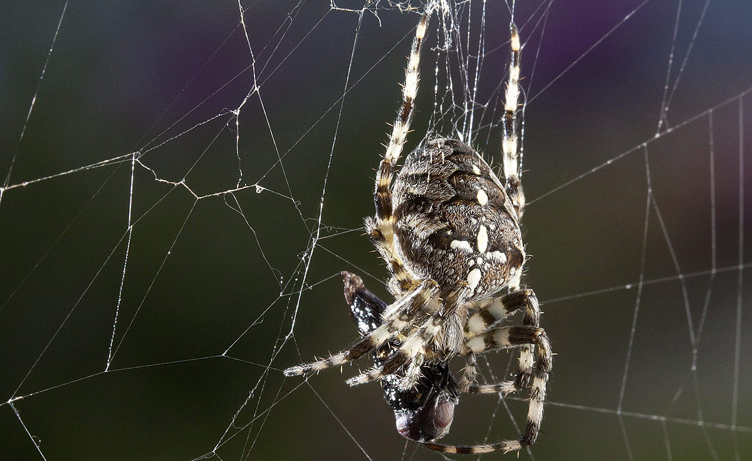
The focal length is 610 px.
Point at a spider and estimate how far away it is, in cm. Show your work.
Position in the image: (450, 272)
Endpoints: (428, 10), (450, 452)
Apparent size = √((450 − 428)² + (452 − 10)²) = 443 px
Real size ≈ 3.0 cm
Distance = focal length × real size / apparent size = 610 × 3.0 / 443 = 4.1 cm
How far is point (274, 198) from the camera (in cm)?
5.6
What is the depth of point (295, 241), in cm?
5.5
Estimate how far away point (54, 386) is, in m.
0.05
